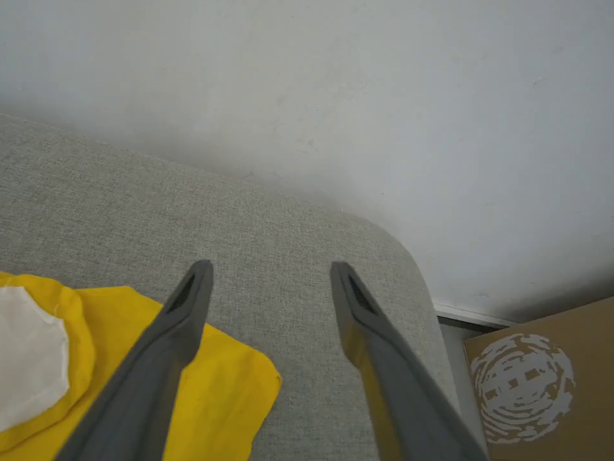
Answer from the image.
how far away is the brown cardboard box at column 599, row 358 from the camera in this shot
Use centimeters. 53.2 cm.
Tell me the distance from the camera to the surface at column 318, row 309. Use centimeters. 23.0 cm.
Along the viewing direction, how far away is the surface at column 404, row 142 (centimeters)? 31.7 cm.
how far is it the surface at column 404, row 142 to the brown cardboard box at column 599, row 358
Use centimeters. 51.6 cm.
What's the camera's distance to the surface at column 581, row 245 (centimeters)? 48.3 cm.
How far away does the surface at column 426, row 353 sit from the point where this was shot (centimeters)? 26.5 cm.
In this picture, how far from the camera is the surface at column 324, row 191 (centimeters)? 37.6 cm.
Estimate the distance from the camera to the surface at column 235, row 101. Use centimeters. 27.5 cm.
